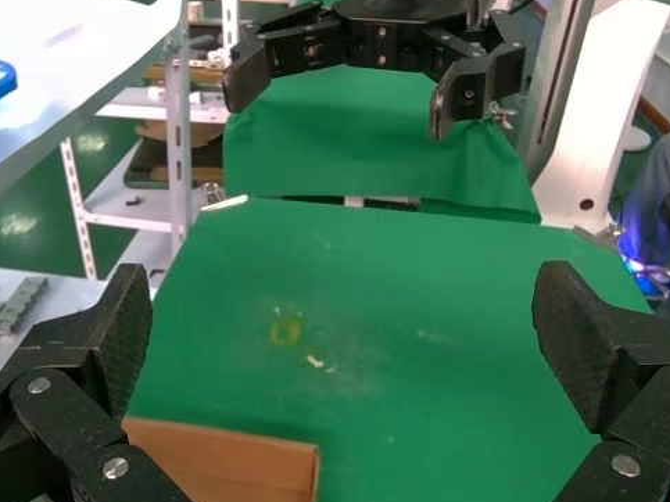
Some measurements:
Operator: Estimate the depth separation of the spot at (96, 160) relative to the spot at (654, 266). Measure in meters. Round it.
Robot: About 0.6 metres
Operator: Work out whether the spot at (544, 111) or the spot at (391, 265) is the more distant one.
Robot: The spot at (544, 111)
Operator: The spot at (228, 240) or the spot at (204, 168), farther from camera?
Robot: The spot at (204, 168)
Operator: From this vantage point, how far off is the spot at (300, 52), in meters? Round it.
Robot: About 0.3 metres
